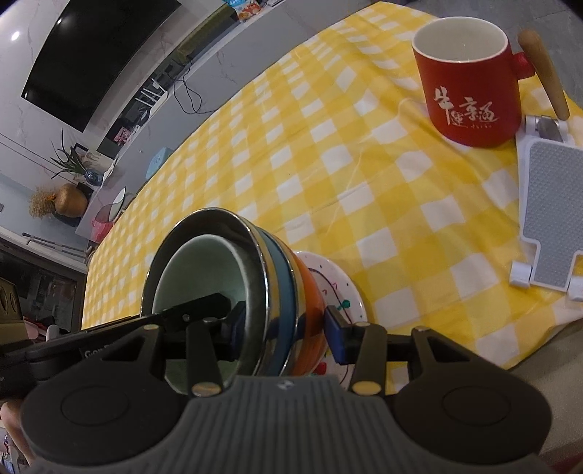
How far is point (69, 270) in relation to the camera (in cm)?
217.8

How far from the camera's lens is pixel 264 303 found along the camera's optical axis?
114 millimetres

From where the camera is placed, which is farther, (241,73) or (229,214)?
(241,73)

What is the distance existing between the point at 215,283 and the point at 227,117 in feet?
1.397

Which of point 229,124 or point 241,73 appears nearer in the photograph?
point 229,124

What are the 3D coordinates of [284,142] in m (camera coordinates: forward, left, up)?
(0.342, 0.005, 0.136)

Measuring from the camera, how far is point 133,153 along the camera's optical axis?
1667mm

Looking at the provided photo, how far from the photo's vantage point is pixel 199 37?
1.333 metres

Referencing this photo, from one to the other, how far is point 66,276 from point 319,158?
9.962 feet

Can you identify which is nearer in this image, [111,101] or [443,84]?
[443,84]

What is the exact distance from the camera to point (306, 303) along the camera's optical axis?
0.126 metres

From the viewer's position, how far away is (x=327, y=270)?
21.3 cm

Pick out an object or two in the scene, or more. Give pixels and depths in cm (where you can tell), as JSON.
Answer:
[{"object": "orange bowl", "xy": [310, 292]}, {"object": "blue bowl", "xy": [282, 270], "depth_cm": 12.3}, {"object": "mug", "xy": [470, 94], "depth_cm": 13.8}, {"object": "white plate", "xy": [343, 288], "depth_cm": 19.8}]

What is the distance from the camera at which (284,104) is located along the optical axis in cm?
38.0

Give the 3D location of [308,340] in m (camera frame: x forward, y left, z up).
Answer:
(0.126, -0.010, -0.045)

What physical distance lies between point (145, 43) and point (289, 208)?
6.044 feet

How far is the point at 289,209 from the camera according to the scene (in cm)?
29.2

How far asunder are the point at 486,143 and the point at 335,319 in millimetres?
192
